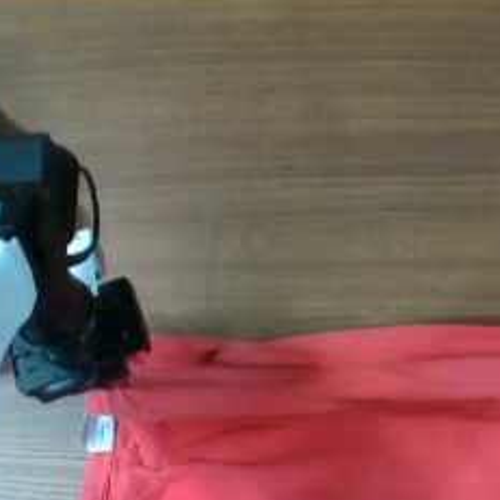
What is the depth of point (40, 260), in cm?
60.1
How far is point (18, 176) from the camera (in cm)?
65.4
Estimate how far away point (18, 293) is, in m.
0.565
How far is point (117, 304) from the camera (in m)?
0.750
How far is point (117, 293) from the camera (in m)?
0.753
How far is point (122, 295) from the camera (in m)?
0.752
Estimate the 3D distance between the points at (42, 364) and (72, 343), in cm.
5.3
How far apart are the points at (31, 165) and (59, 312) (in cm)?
9.9
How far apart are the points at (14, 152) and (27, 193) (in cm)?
9.7
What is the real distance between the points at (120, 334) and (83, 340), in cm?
3.6
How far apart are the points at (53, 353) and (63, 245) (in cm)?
10.7
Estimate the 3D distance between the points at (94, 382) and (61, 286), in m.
0.109
